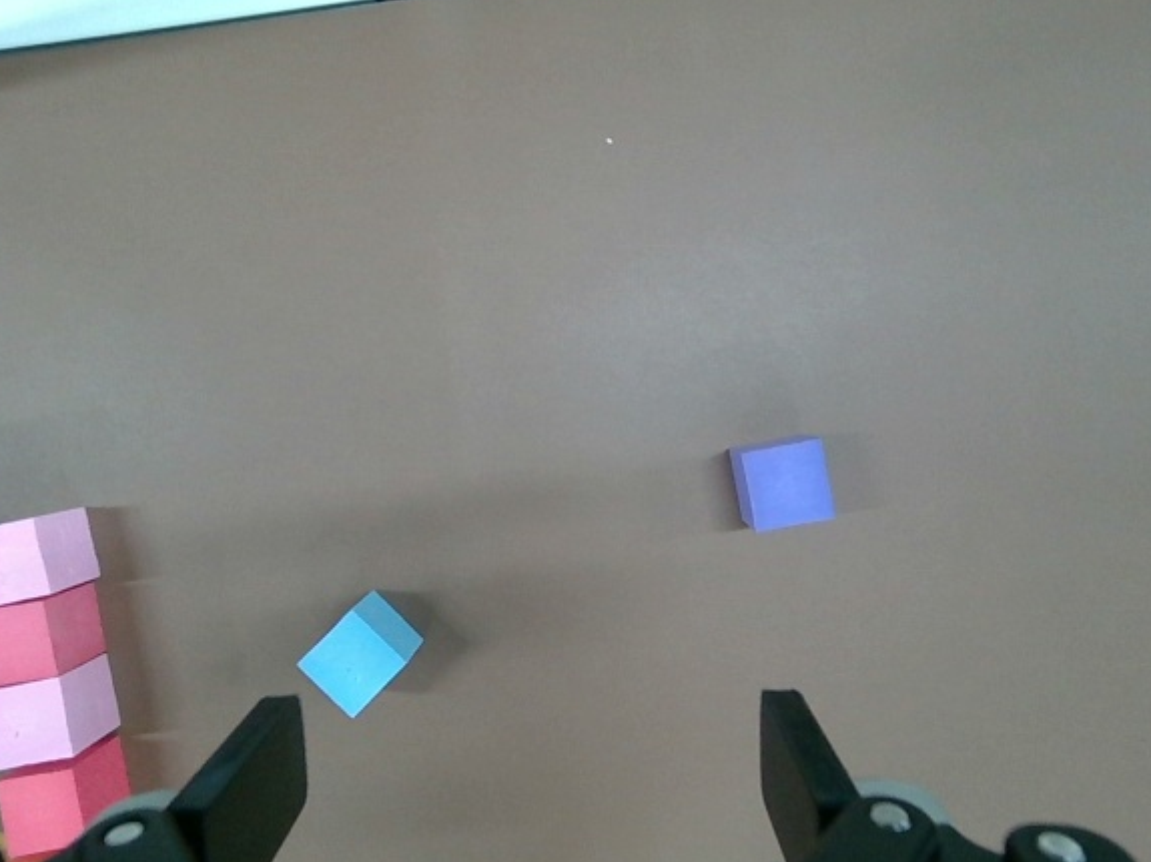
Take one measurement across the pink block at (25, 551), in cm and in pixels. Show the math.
True span ≈ 5.8 cm
Endpoints: (20, 522), (35, 597)
Span in pixels = √((35 - 20)² + (597 - 522)²) = 76 px
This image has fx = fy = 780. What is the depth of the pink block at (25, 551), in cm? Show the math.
Depth = focal length · true span / span in pixels = 780 · 5.8 / 76 = 59.5 cm
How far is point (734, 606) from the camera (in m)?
0.63
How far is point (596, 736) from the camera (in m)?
0.64
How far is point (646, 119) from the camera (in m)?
0.61
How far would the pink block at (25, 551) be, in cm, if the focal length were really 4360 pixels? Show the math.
Depth = focal length · true span / span in pixels = 4360 · 5.8 / 76 = 332.7 cm
